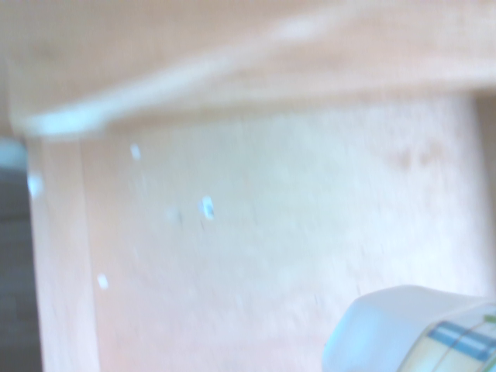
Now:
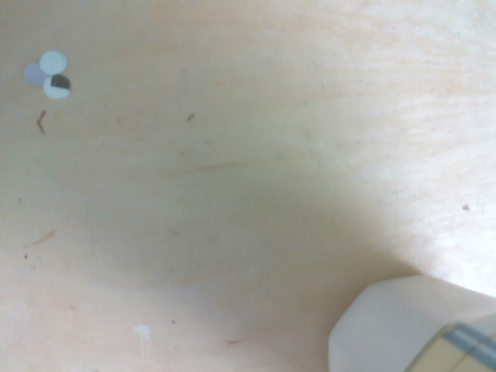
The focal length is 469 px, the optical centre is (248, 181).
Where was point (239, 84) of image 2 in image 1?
[274, 206]
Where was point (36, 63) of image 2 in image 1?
[201, 203]
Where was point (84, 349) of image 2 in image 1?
[219, 310]
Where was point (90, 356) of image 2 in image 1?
[221, 312]
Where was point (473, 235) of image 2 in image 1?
[367, 261]
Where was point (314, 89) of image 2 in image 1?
[302, 207]
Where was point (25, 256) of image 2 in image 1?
[197, 273]
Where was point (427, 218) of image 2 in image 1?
[348, 255]
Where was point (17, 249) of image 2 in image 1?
[194, 271]
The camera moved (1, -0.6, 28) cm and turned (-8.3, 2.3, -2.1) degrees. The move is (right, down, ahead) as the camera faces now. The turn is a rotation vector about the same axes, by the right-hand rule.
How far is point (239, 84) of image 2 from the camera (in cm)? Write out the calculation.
Match in image 1: (274, 206)
Lens distortion: small
With the camera's turn undone = (274, 206) rotated by (8.3, -2.3, 2.1) degrees = (255, 139)
Parallax in y = 139 - 84 = 55 px
Pixels from centre = 139 - 181 = -42 px
Depth = (focal length * move down - pixels from centre * move ahead) / parallax = (469 * (-0.6) - (-42) * 28) / 55 = (-281.4 - (-1176)) / 55 = 894.6 / 55 = 16.3 cm
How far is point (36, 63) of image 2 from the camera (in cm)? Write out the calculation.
Match in image 1: (201, 203)
Lens distortion: small
With the camera's turn undone = (201, 203) rotated by (8.3, -2.3, 2.1) degrees = (182, 133)
Parallax in x = 182 - 36 = 146 px
Pixels from centre = 182 - 248 = -66 px
Depth = (focal length * move right - pixels from centre * move ahead) / parallax = (469 * 1 - (-66) * 28) / 146 = (469 - (-1848)) / 146 = 2317 / 146 = 15.9 cm
